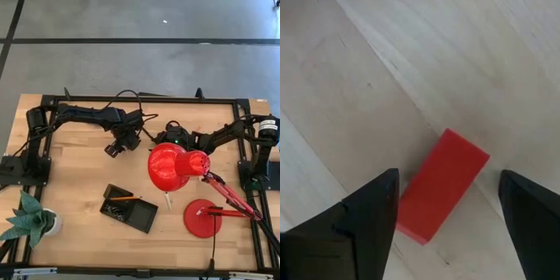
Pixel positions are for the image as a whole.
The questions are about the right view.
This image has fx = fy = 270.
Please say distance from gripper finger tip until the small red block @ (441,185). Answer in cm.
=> about 0.7cm
